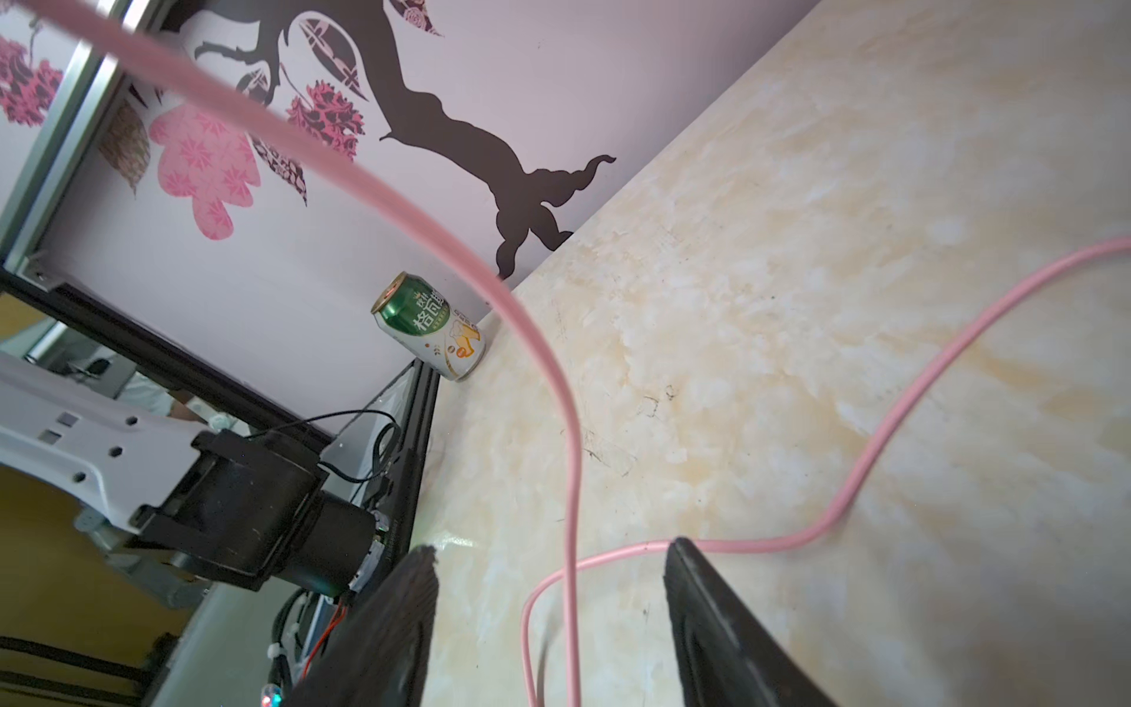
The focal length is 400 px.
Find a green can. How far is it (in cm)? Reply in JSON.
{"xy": [414, 313], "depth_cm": 39.6}
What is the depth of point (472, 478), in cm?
31.9
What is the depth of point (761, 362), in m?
0.20
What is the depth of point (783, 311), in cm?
20.9
